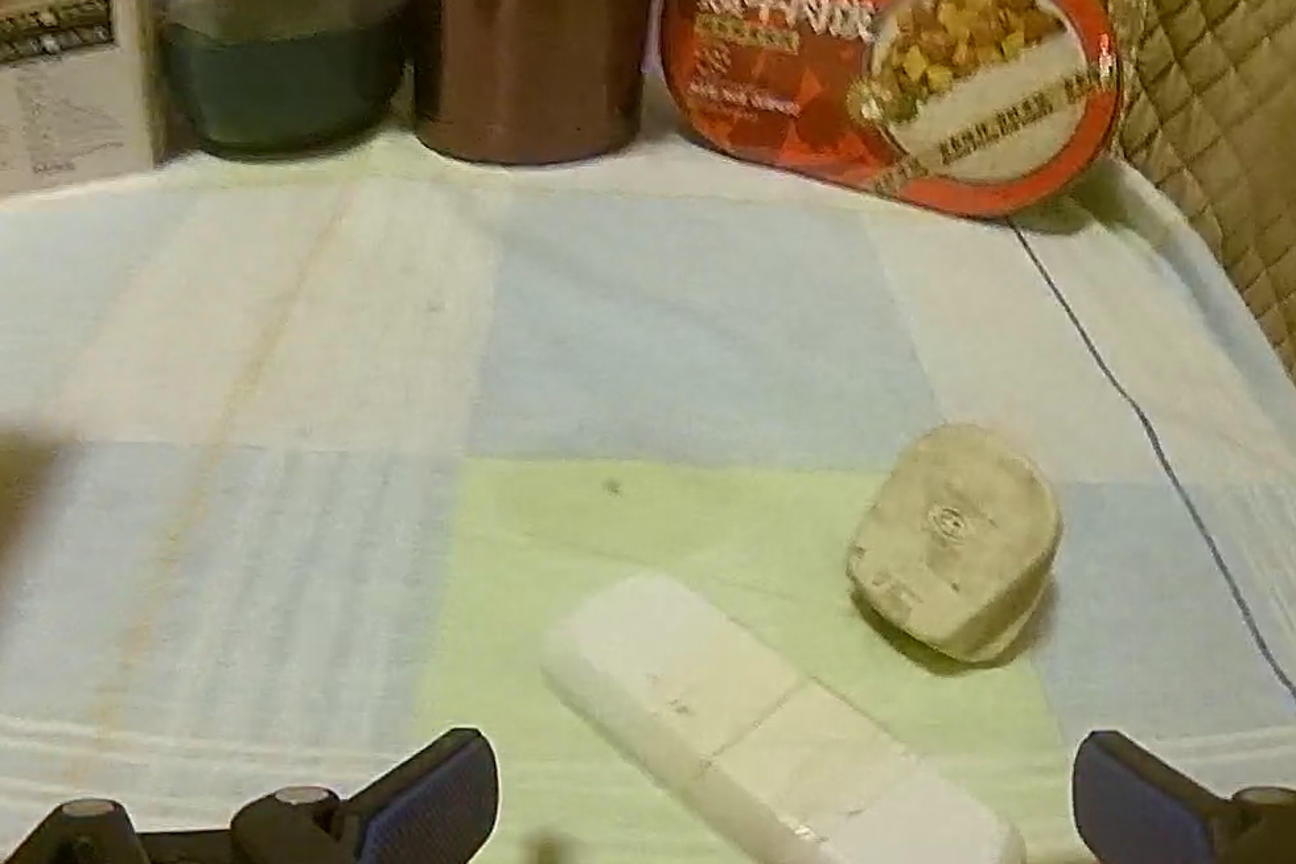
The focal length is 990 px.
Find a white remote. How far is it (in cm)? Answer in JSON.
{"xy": [780, 761], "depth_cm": 19.0}
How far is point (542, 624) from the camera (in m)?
0.225
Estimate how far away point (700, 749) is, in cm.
19.0
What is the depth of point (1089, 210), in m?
0.439
